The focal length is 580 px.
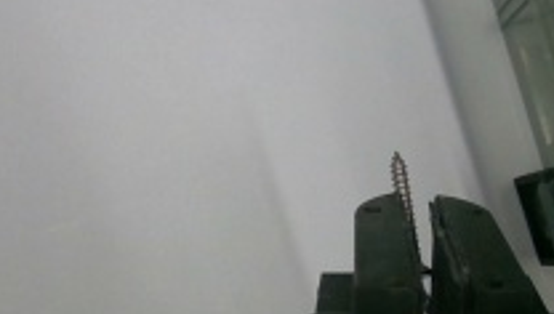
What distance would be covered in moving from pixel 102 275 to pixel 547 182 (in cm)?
12.4

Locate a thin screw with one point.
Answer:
(400, 192)

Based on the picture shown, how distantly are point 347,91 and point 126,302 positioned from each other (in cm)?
8.7

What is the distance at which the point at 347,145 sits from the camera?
0.169m

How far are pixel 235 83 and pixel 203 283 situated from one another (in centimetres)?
5.8

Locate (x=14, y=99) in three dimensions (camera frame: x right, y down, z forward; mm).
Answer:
(-72, -15, 176)

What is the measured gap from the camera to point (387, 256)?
0.252 feet

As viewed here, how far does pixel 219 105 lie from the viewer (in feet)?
0.566

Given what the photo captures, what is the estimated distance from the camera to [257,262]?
16.7cm

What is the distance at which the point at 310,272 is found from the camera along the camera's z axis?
0.542 ft

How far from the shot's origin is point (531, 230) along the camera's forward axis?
15.7 centimetres

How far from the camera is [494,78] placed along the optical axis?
16.8 centimetres

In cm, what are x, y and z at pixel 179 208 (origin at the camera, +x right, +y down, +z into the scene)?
(-2.7, 1.5, 17.0)

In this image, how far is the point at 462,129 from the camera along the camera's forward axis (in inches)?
6.57

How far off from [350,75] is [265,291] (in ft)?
0.220
